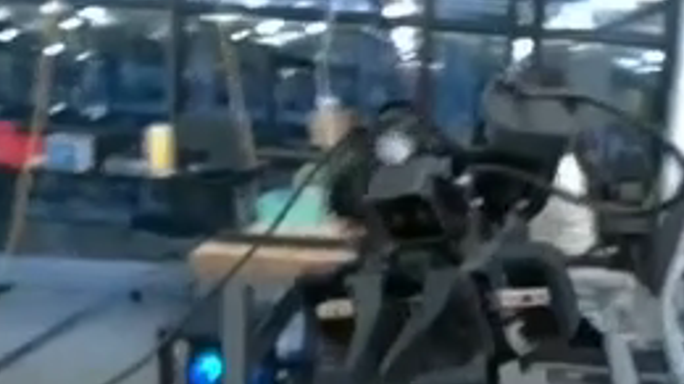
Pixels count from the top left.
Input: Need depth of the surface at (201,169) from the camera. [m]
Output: The depth is 3.84 m.
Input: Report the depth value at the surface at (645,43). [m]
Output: About 4.39 m.
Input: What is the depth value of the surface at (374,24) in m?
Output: The camera is 4.32 m from the surface at (374,24).
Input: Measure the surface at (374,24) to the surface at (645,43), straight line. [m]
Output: approx 1.42 m
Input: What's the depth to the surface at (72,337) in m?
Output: It's about 3.93 m away.
